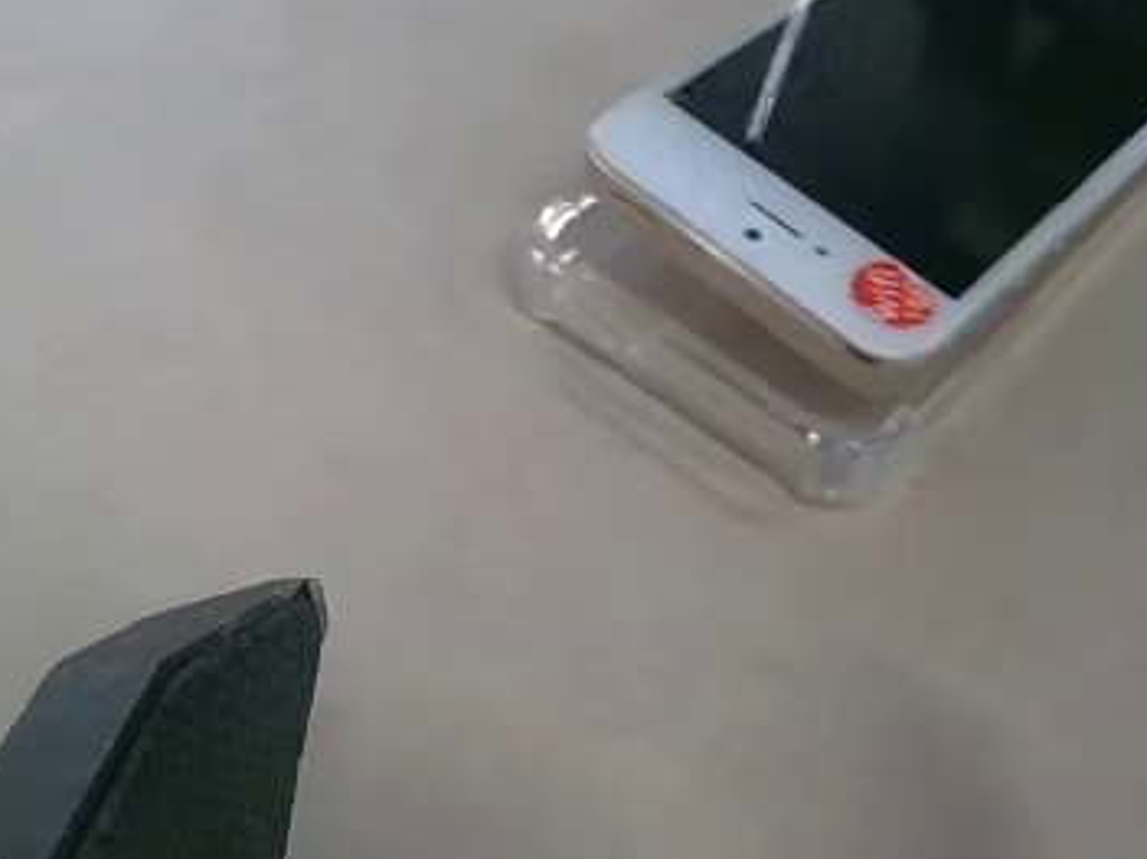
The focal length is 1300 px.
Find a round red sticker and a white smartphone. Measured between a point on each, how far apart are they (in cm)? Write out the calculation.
Round red sticker: pixel (893, 292), depth ≈ 16.1 cm
White smartphone: pixel (883, 161), depth ≈ 17.4 cm
Offset across the image ≈ 2.1 cm
Depth offset = 17.4 − 16.1 = 1.3 cm
Straight-line distance = √(offset across the image² + depth offset²) = √(2.1² + 1.3²) = 2.5 cm
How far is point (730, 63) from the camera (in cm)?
18.0
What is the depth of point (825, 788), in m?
0.136
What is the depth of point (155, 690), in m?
0.072
